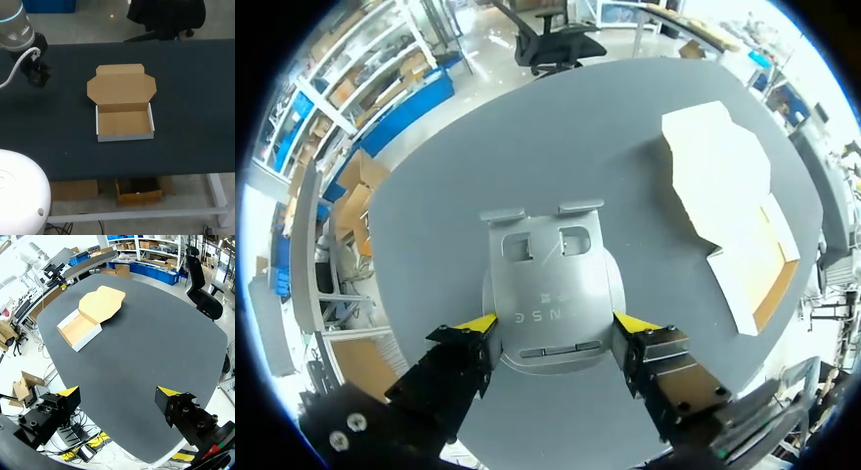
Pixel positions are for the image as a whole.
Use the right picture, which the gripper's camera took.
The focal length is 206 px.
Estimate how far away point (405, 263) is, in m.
0.265
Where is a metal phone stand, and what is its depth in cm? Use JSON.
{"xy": [553, 283], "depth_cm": 10.5}
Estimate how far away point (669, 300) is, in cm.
22.5
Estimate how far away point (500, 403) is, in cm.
21.0
